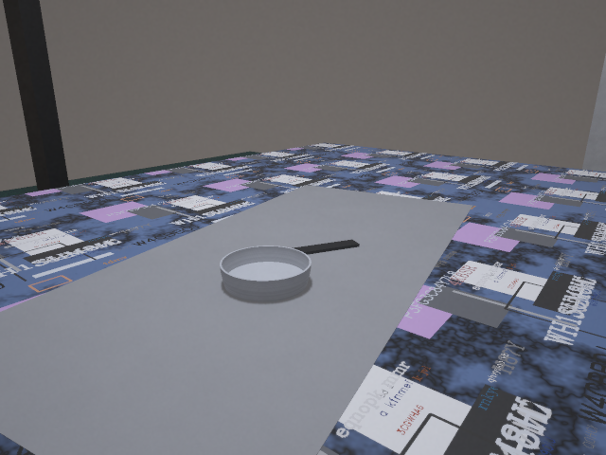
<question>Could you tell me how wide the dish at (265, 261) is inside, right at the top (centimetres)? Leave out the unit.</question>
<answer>8</answer>
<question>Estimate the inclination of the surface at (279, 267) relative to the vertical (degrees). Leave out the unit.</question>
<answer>89</answer>
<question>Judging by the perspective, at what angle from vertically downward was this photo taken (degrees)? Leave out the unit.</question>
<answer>72</answer>
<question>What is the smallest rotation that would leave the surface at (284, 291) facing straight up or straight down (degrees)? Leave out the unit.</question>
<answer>79</answer>
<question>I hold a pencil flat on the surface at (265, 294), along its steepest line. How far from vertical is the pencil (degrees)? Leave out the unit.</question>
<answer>11</answer>
